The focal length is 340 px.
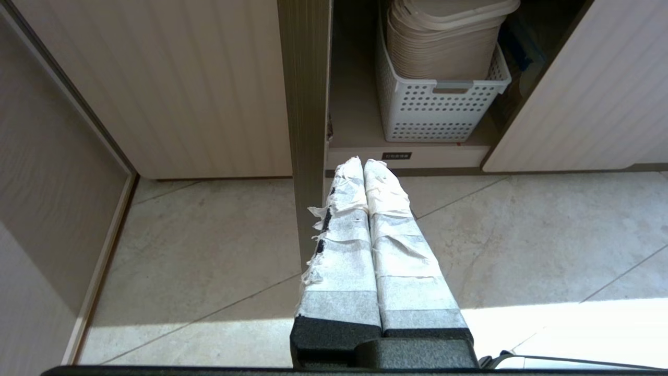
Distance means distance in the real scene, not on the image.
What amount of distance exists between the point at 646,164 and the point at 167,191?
1275 mm

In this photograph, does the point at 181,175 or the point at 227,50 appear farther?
the point at 181,175

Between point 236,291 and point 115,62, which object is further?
point 236,291

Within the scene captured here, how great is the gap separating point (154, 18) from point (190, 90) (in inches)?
5.23

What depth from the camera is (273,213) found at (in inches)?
31.97

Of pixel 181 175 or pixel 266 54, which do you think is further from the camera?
pixel 181 175

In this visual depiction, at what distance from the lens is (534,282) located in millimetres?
750

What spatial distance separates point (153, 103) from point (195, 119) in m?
0.077

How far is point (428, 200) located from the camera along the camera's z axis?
86.3cm

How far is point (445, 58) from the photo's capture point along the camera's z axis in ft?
2.241

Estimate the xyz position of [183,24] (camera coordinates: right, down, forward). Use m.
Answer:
(-0.224, -0.252, 0.497)

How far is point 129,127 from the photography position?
2.191ft

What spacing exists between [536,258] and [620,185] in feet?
1.246

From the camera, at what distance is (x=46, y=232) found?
0.562 m

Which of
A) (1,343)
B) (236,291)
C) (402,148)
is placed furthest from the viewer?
(402,148)

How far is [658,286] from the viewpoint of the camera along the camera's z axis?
0.750 metres

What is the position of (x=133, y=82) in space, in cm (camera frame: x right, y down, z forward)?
(-34.6, -19.3, 57.8)

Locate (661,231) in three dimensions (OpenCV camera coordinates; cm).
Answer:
(82.0, 9.4, 83.3)

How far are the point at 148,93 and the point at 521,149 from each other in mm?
800

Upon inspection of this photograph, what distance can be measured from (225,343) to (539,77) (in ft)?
2.559

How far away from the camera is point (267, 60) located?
554 millimetres

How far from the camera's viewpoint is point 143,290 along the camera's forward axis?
0.699 meters

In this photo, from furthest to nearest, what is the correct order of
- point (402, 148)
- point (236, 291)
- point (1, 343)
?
point (402, 148)
point (236, 291)
point (1, 343)
